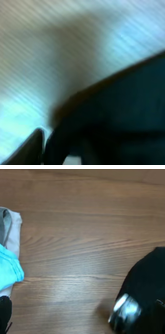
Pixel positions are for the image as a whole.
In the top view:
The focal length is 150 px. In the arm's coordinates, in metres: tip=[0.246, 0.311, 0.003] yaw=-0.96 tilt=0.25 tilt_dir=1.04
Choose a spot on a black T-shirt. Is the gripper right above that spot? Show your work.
Black T-shirt: pixel (135, 114)
Going straight down, the gripper lands at: (61, 132)
Gap right in the picture ≈ 0.047 m
Gap up in the picture ≈ 0.015 m
Picture right, in the arm's axes = (cos(yaw), sin(yaw)) = (cos(-0.96), sin(-0.96)) = (0.574, -0.819)
Picture up, in the arm's axes = (-sin(yaw), cos(yaw)) = (0.819, 0.574)
Move = gap right × picture right + gap up × picture up = 0.047 × (0.574, -0.819) + 0.015 × (0.819, 0.574) = (0.039, -0.030) m
Target = tip + move = (0.246, 0.311) + (0.039, -0.030) = (0.285, 0.281) m
Distance to move = √(0.039² + (-0.030)²) = 0.049 m
Lined up (within 0.02 m)? 0.049 ≥ 0.02, so no
